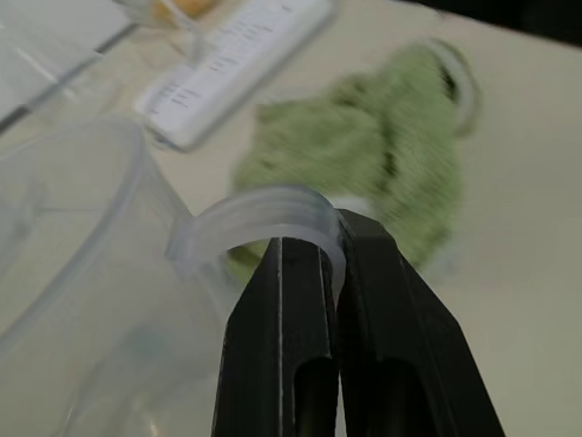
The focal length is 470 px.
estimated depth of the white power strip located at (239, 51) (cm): 38
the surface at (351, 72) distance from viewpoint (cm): 33
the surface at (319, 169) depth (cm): 22
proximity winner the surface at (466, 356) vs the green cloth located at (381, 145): surface at (466, 356)
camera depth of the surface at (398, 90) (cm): 23
